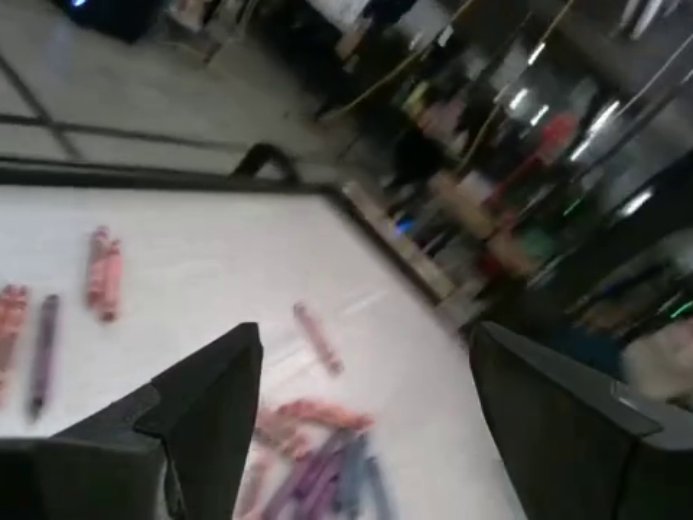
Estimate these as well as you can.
What is the distance between the camera and the spot at pixel (x=71, y=90)?
=> approx. 177 centimetres
Quick check: how far is the spot at pixel (x=419, y=62) from the spot at pixel (x=465, y=227)?
=> approx. 126 centimetres
Give the depth of the spot at pixel (x=521, y=439) relative to the camera.
=> approx. 9 centimetres
From the spot at pixel (x=558, y=189), how far is the spot at pixel (x=521, y=439)?
=> approx. 316 centimetres
The spot at pixel (x=465, y=227) is further than the spot at pixel (x=62, y=397) by how much?
=> approx. 241 centimetres
Range to the spot at pixel (x=419, y=62)?
=> approx. 316 centimetres
Please compute the straight-line distance between the spot at pixel (x=420, y=117) and the spot at pixel (x=62, y=397).
=> approx. 319 centimetres
